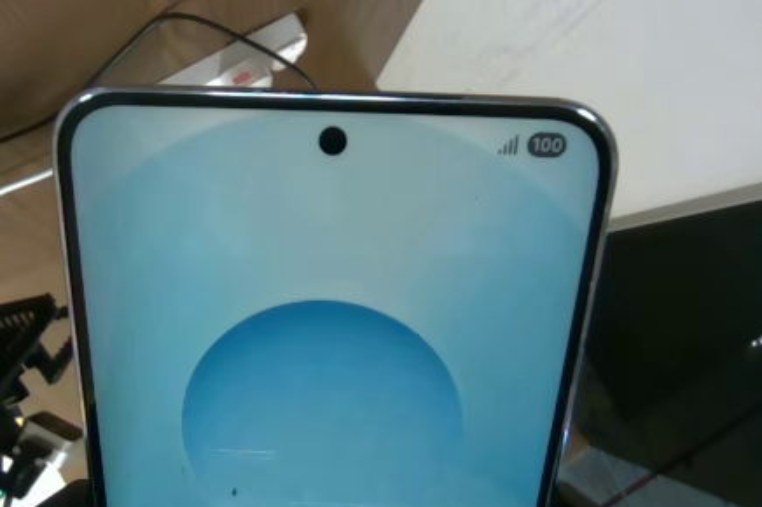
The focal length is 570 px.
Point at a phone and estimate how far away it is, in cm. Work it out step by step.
Location: (332, 243)
Edges: (77, 358), (577, 358)
Size in the image = 577 - 77 = 500 px
Real size ≈ 7.0 cm
Distance = focal length * real size / size in the image = 570 * 7.0 / 500 = 8.0 cm
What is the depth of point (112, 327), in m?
0.079
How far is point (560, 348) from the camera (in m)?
0.078
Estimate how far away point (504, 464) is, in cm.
8.4
